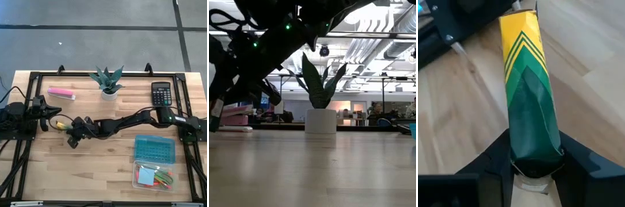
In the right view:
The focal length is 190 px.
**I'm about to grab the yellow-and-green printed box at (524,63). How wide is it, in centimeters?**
It's about 2.1 cm across.

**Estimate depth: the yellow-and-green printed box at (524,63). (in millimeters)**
It's about 92 mm away.

